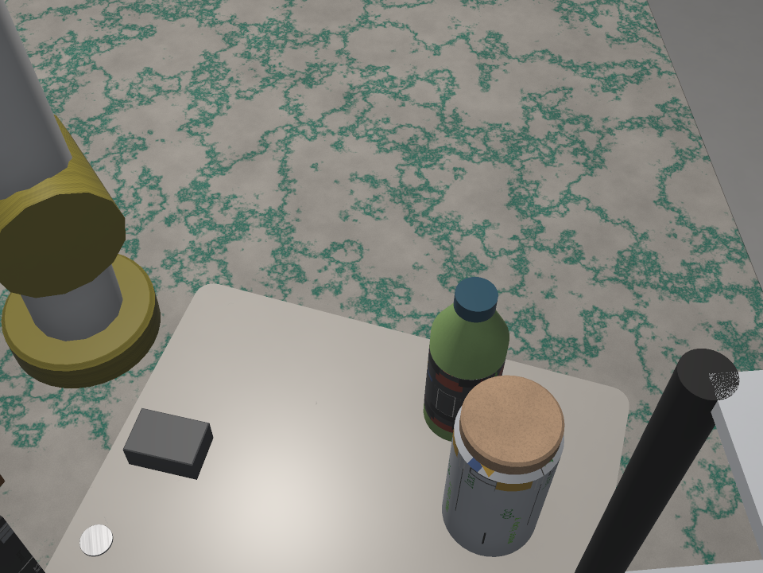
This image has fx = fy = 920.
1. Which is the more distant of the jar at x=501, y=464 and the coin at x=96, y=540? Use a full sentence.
From the camera's viewpoint, the farther of the jar at x=501, y=464 and the coin at x=96, y=540 is the coin.
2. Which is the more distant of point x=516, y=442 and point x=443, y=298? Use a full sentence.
From the camera's viewpoint, the farther of point x=516, y=442 and point x=443, y=298 is point x=443, y=298.
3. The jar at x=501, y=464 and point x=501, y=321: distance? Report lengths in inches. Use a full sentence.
The estimated distance from point x=501, y=321 to the jar at x=501, y=464 is 4.9 inches.
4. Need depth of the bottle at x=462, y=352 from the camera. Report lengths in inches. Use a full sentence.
The bottle at x=462, y=352 has a depth from the camera of 25.6 inches.
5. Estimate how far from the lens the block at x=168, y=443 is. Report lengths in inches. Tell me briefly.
The depth of the block at x=168, y=443 is 28.0 inches.
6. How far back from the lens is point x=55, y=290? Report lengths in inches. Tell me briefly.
In camera coordinates, point x=55, y=290 has a depth of 26.8 inches.
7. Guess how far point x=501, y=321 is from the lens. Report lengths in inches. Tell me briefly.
The z-distance from the camera to point x=501, y=321 is 26.0 inches.
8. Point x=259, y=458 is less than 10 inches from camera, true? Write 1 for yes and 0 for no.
0
